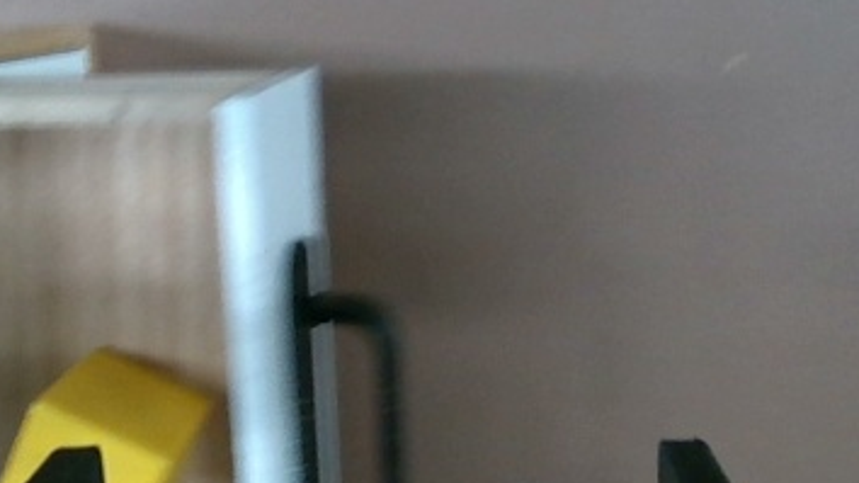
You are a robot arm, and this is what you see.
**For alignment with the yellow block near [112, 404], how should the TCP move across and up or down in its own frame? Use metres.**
Shift 0.108 metres left and 0.065 metres down.

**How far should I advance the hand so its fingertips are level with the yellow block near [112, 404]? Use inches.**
6.7 inches in the pointing direction.

